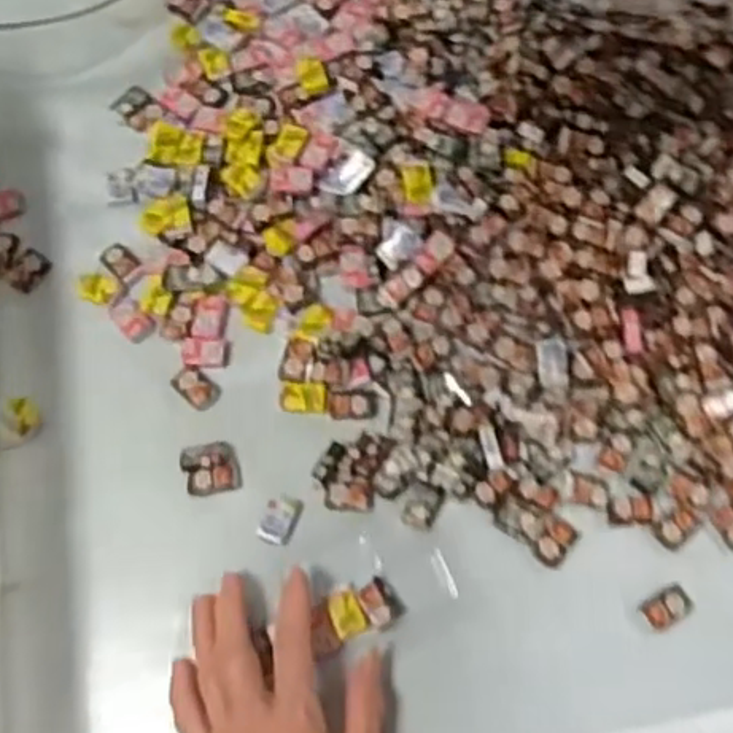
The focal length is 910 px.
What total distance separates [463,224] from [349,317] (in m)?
0.092

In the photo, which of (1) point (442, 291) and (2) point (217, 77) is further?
(2) point (217, 77)

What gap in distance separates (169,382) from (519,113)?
0.275 m

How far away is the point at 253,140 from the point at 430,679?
35.1 cm

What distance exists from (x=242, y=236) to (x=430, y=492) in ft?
0.658

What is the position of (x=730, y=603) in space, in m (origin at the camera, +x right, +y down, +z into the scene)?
(0.200, 0.130, 0.495)

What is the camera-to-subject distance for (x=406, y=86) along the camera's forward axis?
594mm

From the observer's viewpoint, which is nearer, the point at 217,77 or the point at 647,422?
the point at 647,422

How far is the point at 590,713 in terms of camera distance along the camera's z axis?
1.573 ft

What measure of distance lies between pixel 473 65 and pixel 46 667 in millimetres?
439

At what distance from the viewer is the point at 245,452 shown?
1.779 feet

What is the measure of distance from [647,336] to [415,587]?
0.647 feet

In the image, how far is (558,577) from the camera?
50.5 cm

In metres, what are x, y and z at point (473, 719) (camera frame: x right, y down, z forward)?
(0.056, 0.184, 0.483)

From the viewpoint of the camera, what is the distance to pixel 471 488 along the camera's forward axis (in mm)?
521

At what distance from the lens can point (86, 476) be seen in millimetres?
543

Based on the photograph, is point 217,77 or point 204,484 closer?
point 204,484

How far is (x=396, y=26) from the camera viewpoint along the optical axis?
1.976 ft

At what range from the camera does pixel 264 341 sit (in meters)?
0.563

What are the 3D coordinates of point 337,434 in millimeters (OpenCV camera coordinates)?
(-16, 40, 538)

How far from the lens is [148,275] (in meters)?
0.579
